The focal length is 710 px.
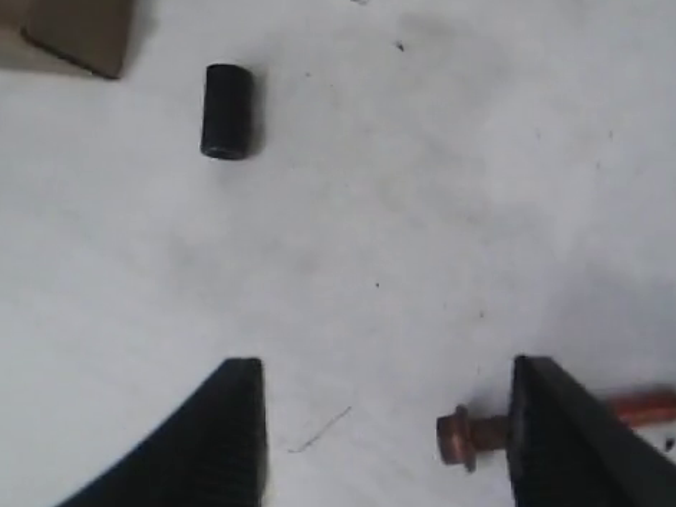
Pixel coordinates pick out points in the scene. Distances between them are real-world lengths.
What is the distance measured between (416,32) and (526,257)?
9.3cm

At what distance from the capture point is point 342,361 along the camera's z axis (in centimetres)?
25.4

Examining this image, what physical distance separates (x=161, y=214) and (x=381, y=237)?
0.092m

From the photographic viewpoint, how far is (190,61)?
0.293m

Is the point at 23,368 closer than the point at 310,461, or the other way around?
the point at 310,461

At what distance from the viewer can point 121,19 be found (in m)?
0.289

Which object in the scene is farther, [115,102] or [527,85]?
[115,102]

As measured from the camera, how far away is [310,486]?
0.824ft

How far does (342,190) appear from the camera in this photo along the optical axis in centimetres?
26.2

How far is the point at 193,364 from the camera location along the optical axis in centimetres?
27.3

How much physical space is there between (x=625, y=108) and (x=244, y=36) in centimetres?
14.9

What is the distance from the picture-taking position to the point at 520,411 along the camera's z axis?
0.109 metres

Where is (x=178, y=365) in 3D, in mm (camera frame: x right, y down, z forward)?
(-60, 42, 275)

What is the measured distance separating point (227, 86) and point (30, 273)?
0.116 metres

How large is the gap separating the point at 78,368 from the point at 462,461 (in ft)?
0.512

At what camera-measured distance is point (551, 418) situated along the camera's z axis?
0.309 ft

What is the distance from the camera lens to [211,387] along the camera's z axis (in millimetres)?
105

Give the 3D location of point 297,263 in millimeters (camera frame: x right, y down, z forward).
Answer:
(-15, 4, 265)

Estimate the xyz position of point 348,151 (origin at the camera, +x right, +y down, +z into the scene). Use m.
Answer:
(0.004, -0.038, 0.263)

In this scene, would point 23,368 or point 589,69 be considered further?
point 23,368

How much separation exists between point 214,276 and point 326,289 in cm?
4.6
